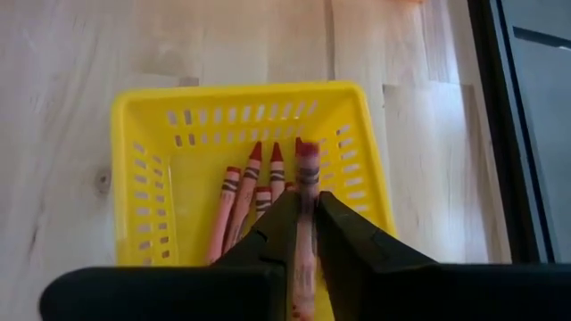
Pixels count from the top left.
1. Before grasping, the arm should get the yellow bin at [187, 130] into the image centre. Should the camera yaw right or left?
Left.
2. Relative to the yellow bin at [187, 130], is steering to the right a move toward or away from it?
Away from.
